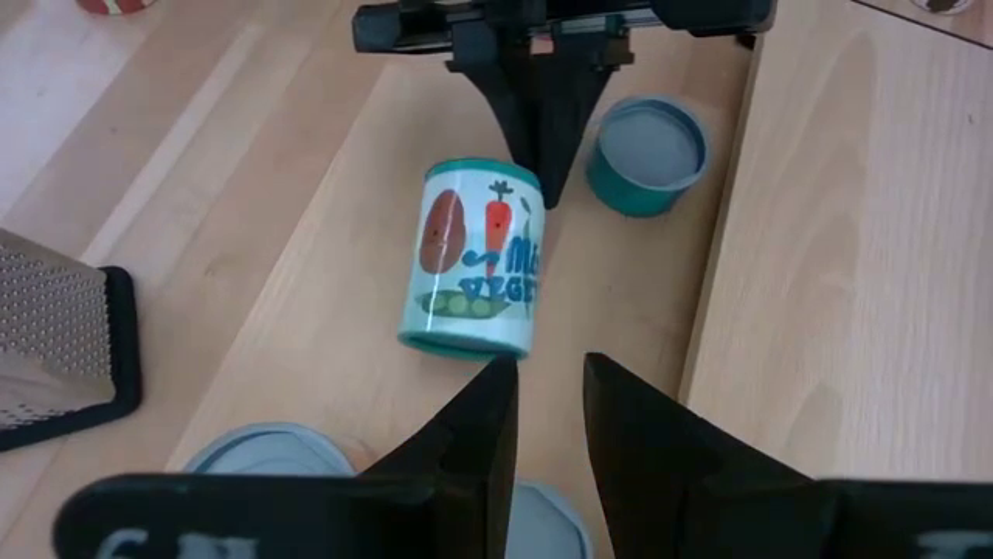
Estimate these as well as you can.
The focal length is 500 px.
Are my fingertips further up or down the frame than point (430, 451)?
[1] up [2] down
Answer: 1
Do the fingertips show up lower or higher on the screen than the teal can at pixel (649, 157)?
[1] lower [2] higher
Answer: 1
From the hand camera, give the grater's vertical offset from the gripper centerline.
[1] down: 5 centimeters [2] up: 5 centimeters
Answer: 1
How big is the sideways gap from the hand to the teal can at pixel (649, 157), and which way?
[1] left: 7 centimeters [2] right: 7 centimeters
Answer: 2
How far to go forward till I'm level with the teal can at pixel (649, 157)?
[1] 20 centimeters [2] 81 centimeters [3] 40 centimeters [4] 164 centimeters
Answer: 1
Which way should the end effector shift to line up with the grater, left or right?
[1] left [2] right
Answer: 1
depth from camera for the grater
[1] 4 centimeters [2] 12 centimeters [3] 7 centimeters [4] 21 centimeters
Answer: 4
